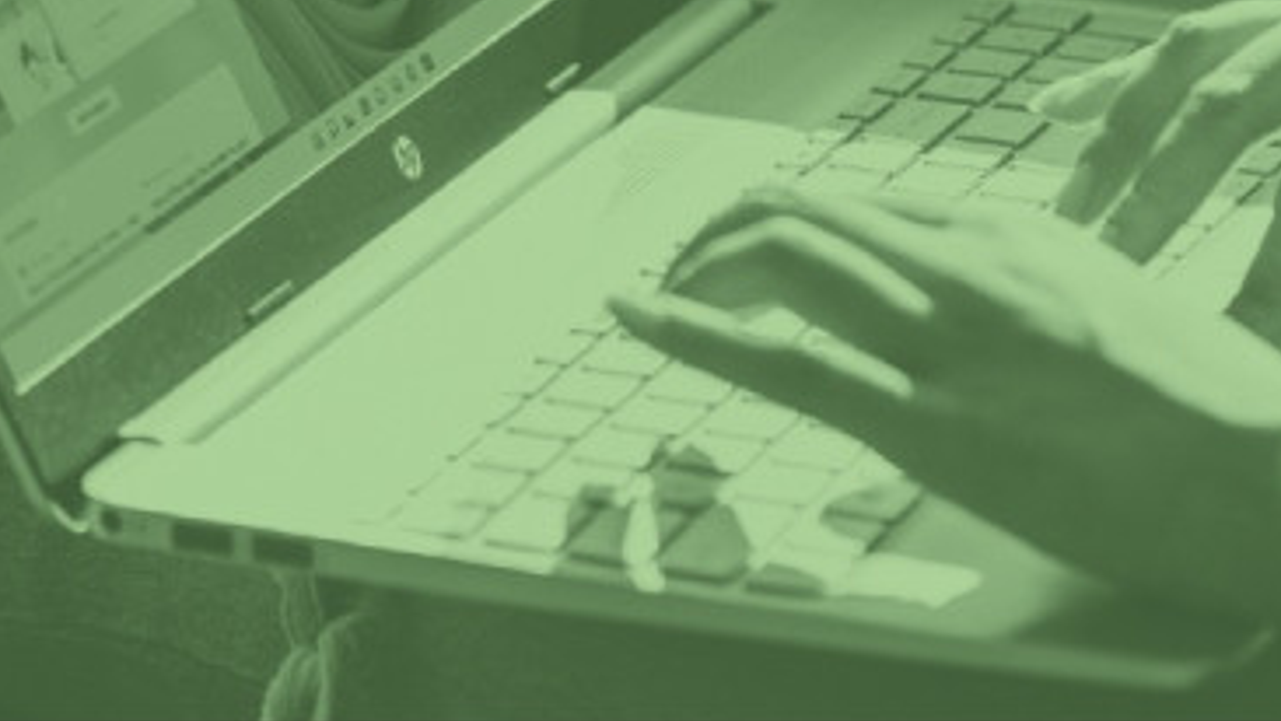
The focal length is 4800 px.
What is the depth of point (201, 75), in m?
1.45
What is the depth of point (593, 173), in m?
1.55
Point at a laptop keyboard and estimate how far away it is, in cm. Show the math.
Pixel: (726, 442)
Edges: (537, 554), (1160, 22)
Size in pixels = √((1160 − 537)² + (554 − 22)²) = 819 px
Actual size ≈ 23.0 cm
Distance from the camera = focal length × actual size ÷ size in pixels = 4800 × 23.0 ÷ 819 = 134.8 cm
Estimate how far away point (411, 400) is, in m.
1.38
